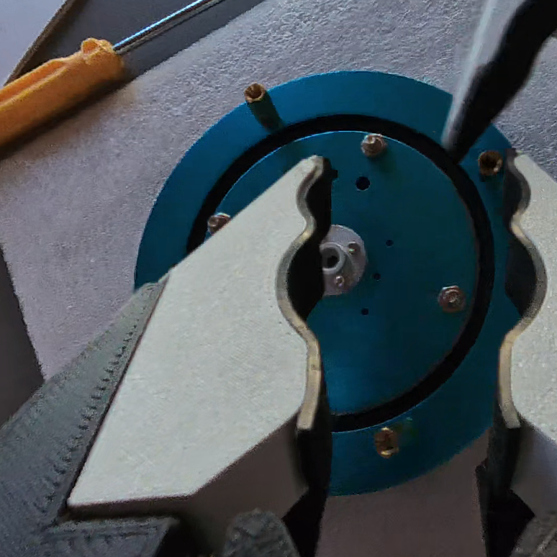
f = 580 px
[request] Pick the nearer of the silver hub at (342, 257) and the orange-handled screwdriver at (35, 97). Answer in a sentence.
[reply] Weighing the silver hub at (342, 257) against the orange-handled screwdriver at (35, 97) for camera distance, the nearer is the silver hub.
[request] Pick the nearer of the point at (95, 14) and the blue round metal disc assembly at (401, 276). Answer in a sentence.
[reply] Weighing the point at (95, 14) against the blue round metal disc assembly at (401, 276) for camera distance, the nearer is the blue round metal disc assembly at (401, 276).
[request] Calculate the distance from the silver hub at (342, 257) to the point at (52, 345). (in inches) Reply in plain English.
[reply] Straight-line distance, the silver hub at (342, 257) to the point at (52, 345): 4.5 inches.
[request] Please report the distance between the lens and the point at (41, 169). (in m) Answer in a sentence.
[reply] The depth of the point at (41, 169) is 0.243 meters.
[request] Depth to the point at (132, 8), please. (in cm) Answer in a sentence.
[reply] From where the picture was taken, the point at (132, 8) is about 24.9 centimeters away.
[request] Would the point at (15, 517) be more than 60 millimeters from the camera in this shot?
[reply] Yes.
